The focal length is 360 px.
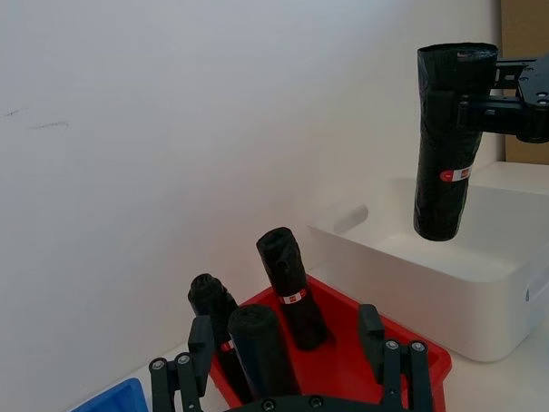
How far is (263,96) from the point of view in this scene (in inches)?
21.05

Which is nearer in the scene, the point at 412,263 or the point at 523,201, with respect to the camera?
the point at 412,263

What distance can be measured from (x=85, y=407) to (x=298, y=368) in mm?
237

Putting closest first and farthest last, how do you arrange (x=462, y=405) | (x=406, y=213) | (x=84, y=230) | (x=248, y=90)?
1. (x=462, y=405)
2. (x=84, y=230)
3. (x=248, y=90)
4. (x=406, y=213)

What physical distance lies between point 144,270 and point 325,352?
26.6cm

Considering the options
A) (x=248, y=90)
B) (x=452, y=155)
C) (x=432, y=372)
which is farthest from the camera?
(x=248, y=90)

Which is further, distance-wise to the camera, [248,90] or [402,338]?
[248,90]

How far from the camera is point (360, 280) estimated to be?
18.81 inches

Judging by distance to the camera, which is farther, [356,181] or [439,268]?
[356,181]

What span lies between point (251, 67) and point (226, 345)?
1.233ft

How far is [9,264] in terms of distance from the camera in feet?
1.359

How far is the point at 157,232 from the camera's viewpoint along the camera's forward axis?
49.6 centimetres

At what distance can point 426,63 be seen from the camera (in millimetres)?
235

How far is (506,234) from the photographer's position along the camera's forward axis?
1.593 feet

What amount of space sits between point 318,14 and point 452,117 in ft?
1.299

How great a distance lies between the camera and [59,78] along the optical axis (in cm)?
40.6

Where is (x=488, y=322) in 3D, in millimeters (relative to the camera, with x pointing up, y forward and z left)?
(-111, 341, -204)

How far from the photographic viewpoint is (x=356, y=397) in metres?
0.381

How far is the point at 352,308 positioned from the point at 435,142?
0.224m

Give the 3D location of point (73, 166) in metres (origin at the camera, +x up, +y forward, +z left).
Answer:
(0.048, 0.430, 0.244)

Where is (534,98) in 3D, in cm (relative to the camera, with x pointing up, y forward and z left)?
(6.4, 21.3, -15.5)

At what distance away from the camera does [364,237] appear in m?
0.622

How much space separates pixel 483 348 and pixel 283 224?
1.070ft
